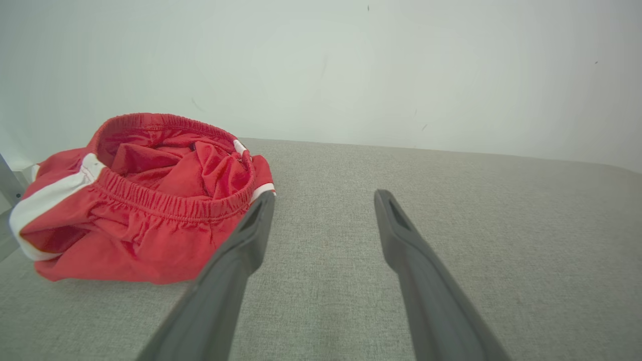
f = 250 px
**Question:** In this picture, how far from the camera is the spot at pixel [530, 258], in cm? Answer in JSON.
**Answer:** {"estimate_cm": 24.2}

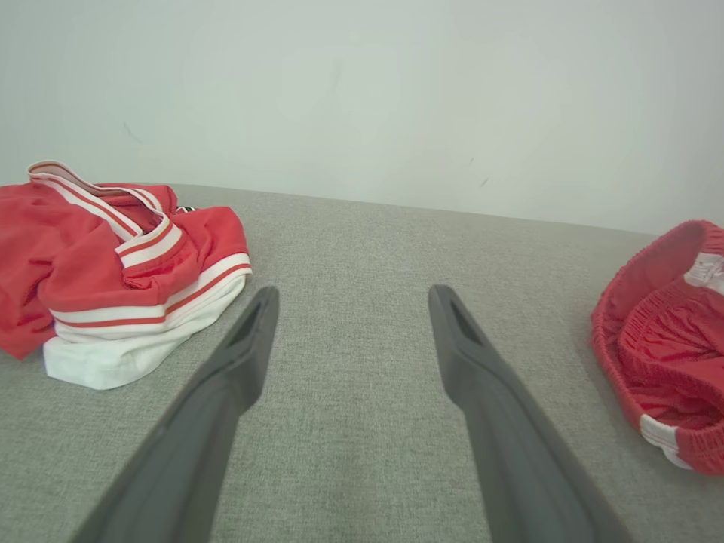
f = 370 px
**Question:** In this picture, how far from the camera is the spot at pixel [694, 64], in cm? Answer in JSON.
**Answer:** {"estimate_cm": 56.6}

